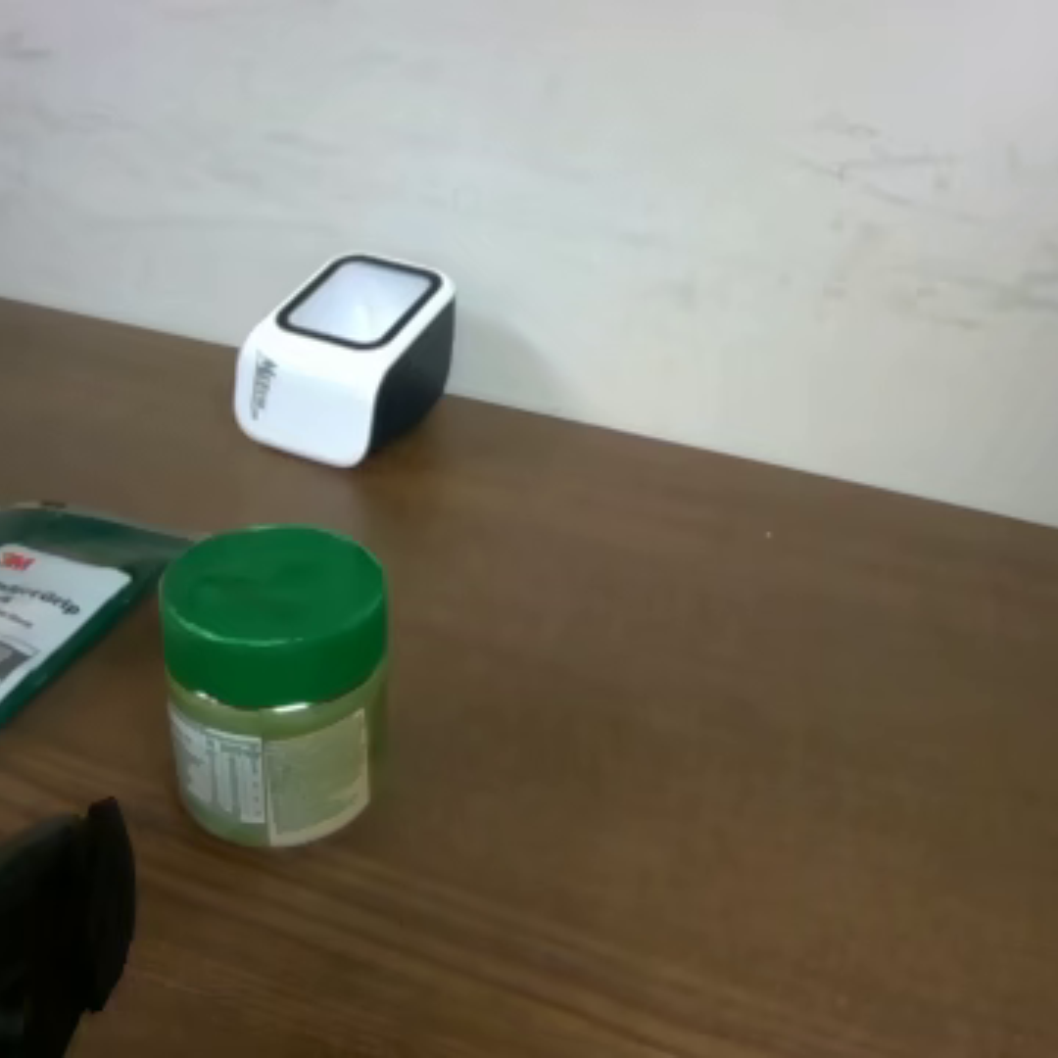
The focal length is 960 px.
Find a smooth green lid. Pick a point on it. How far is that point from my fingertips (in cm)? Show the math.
Where the fingertips would meet: pixel (577, 876), depth ≈ 9.5 cm
Smooth green lid: pixel (277, 586), depth ≈ 28.3 cm
Ahead = object depth - fingertip depth = 28.3 - 9.5 = 18.8 cm
Right of the fingertips ≈ -8.9 cm
Down from the fingertips ≈ -1.7 cm
Distance = √(ahead² + right² + down²) = √(18.8² + (-8.9)² + (-1.7)²) = 20.9 cm
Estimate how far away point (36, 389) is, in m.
0.575
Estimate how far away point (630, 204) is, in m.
0.565
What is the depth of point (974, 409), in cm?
56.9
